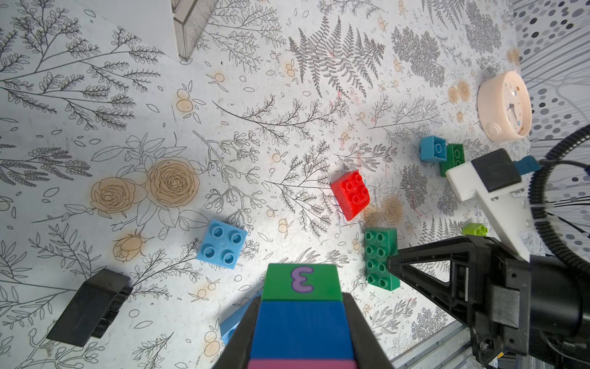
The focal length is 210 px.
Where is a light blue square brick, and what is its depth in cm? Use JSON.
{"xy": [222, 245], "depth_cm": 17.3}
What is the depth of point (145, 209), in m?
0.169
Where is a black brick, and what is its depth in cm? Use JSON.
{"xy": [92, 306], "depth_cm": 12.8}
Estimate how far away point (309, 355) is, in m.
0.061
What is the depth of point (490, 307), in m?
0.165
